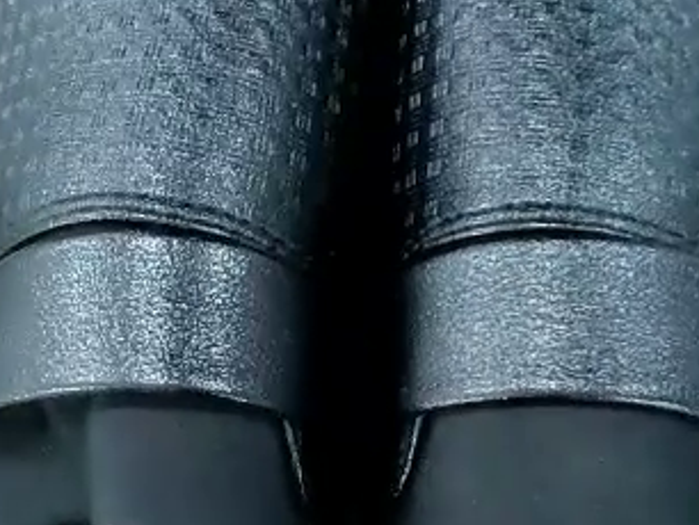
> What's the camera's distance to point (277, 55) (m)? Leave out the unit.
0.112
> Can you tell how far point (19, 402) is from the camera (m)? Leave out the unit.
0.097
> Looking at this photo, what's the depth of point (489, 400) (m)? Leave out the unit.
0.096
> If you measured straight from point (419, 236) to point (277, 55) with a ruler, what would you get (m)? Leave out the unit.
0.032
